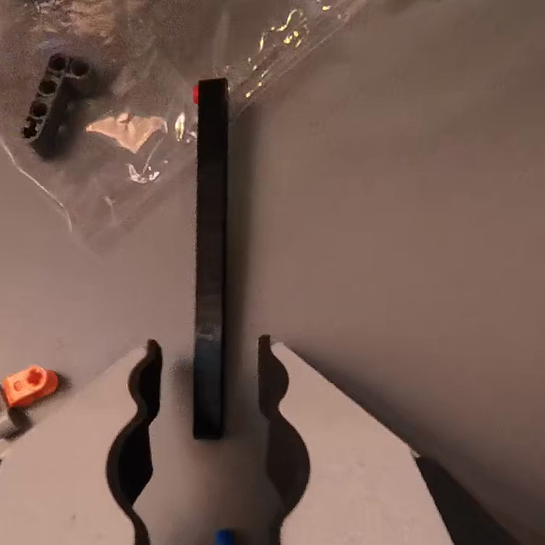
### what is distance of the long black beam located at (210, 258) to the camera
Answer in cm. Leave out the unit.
16.2

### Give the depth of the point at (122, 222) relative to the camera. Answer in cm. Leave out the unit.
17.6

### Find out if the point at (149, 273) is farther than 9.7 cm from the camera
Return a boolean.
True

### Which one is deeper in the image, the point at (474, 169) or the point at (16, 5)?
point at (16, 5)

